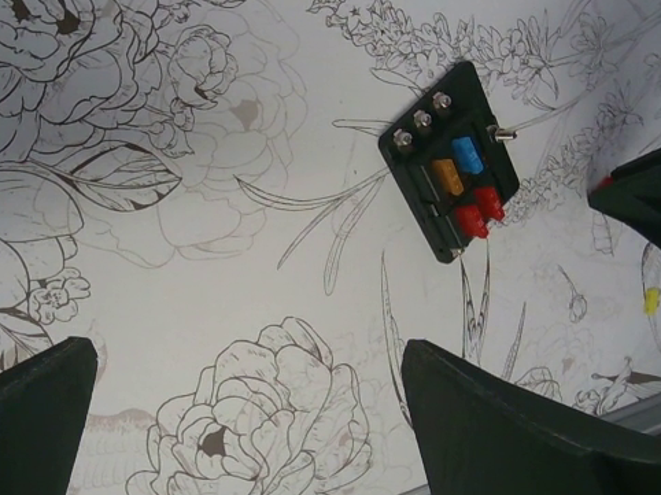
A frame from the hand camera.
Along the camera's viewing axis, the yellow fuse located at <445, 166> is 25.2 cm out.
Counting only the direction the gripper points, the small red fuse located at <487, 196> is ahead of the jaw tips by 12.4 cm.
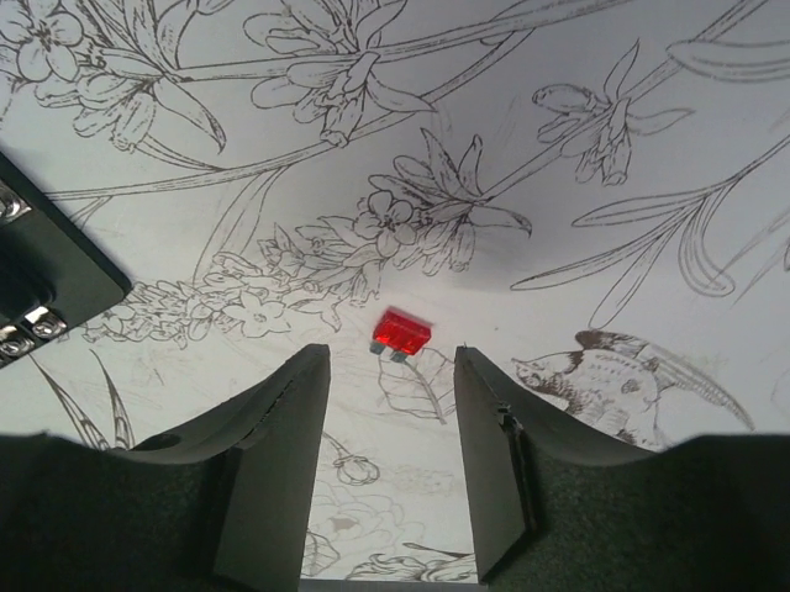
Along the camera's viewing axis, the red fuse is 17.5 cm out.
